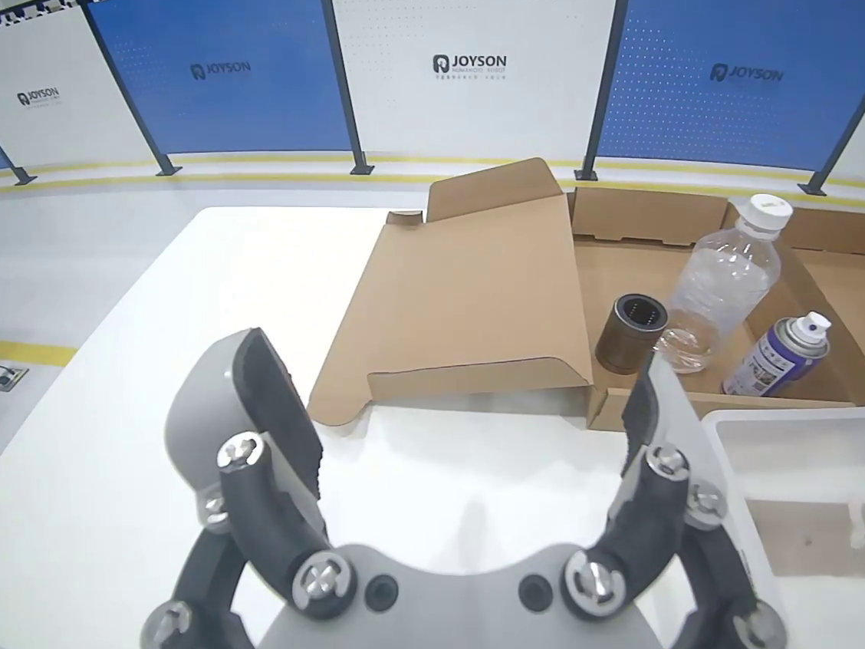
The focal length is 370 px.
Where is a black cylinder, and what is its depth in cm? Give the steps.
Location: (637, 318)
Opposite edges: (605, 367), (651, 297)
Apparent span = √((651 - 605)² + (367 - 297)²) = 84 px
Actual span ≈ 8.2 cm
Distance = focal length × actual span / apparent span = 370 × 8.2 / 84 = 36.1 cm
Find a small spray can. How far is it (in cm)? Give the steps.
Location: (794, 344)
Opposite edges: (759, 339), (798, 378)
Apparent span = √((798 - 759)² + (378 - 339)²) = 55 px
Actual span ≈ 4.3 cm
Distance = focal length × actual span / apparent span = 370 × 4.3 / 55 = 28.9 cm
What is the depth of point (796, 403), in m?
0.280
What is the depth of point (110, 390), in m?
0.384
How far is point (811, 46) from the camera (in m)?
1.680
